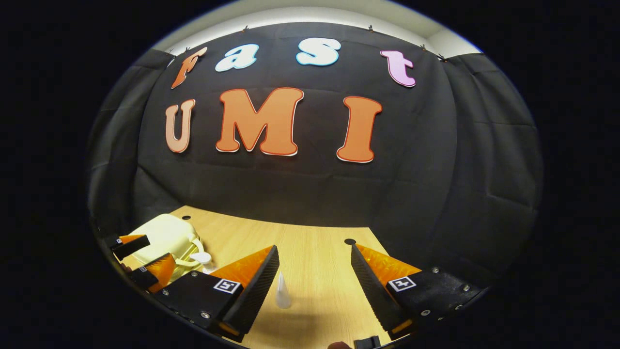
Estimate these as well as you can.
A string stretched from point (305, 264) to point (247, 81) would measure eighty centimetres.
The camera depth at point (290, 195) is sixty-five centimetres.
From where the picture was taken, point (237, 228) is about sixty-two centimetres away.
The distance separating point (385, 277) and point (237, 225) is roughly seventy-one centimetres.
Point (305, 264) lies at roughly forty-five centimetres from the camera.
